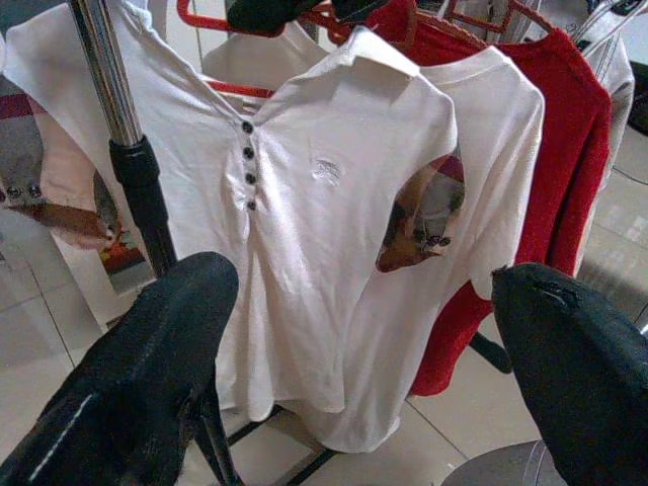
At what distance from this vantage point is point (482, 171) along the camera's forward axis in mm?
440

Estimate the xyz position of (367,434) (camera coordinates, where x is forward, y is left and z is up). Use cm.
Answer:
(86.0, -8.3, -40.2)

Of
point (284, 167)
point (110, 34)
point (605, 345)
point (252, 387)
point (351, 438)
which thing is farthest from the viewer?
point (351, 438)

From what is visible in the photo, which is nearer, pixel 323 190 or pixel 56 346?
pixel 323 190

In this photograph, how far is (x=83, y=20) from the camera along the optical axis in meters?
0.227

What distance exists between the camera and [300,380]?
0.566m

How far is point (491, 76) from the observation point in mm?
385

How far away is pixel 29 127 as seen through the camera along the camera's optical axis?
37.5 centimetres

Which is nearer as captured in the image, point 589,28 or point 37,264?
point 589,28

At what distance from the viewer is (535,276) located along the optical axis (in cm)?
8.8

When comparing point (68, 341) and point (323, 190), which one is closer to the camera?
point (323, 190)

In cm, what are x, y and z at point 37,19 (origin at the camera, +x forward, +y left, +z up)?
(31.9, 22.5, 17.4)

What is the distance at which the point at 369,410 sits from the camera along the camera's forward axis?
0.797 m

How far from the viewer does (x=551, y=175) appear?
0.472 meters

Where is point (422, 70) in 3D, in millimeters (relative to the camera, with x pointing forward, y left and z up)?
(386, -90, 163)

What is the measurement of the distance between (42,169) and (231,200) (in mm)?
187

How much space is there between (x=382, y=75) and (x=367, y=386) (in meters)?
0.558

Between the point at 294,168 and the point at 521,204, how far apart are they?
0.256 meters

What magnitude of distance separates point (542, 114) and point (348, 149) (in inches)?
7.82

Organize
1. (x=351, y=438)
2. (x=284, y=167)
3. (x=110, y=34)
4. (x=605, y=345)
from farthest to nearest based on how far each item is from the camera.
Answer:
(x=351, y=438) → (x=284, y=167) → (x=110, y=34) → (x=605, y=345)

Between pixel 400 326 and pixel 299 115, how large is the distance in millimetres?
380

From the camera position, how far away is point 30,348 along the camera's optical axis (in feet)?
3.115

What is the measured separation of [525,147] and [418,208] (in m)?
0.135
